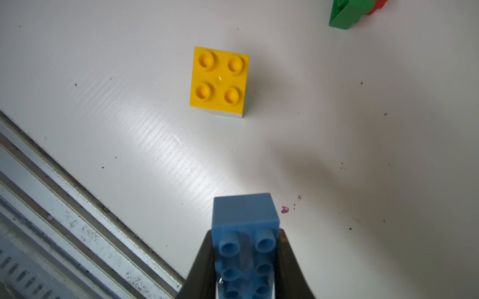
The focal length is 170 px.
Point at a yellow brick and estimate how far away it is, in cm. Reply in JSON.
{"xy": [218, 77], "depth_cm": 9.9}
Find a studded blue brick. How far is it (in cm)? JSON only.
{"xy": [244, 214], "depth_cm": 8.7}
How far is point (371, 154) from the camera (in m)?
0.188
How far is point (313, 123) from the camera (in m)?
0.181
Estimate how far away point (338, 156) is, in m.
0.186
